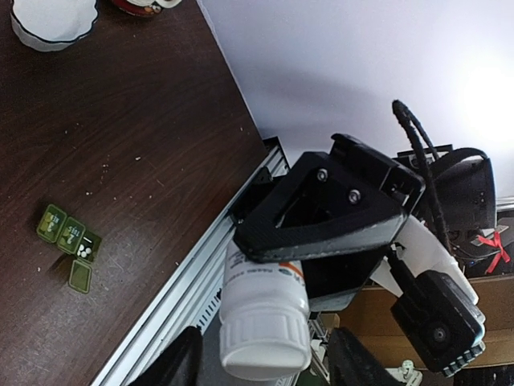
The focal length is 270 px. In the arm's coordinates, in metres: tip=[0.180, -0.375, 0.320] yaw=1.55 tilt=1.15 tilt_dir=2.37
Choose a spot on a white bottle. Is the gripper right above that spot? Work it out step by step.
White bottle: at (265, 337)
Spot straight below the gripper: (57, 284)
Offset right in the picture ≈ -0.022 m (measured parallel to the ground, though from here the point appears right of the landing spot)
Offset up in the picture ≈ 0.008 m (measured parallel to the ground, though from here the point appears below the landing spot)
Picture right, in the arm's axes = (cos(yaw), sin(yaw)) = (cos(1.55), sin(1.55)) = (0.021, 1.000)
Picture up, in the arm's axes = (-sin(yaw), cos(yaw)) = (-1.000, 0.021)
Move = offset right * picture right + offset up * picture up = -0.022 * (0.021, 1.000) + 0.008 * (-1.000, 0.021) = (-0.008, -0.022) m
Goal = tip + move = (0.180, -0.375) + (-0.008, -0.022) = (0.172, -0.397) m
Distance to move = sqrt((-0.008)^2 + (-0.022)^2) = 0.023 m
Lined up (within 0.02 m)? 0.023 >= 0.02, so no
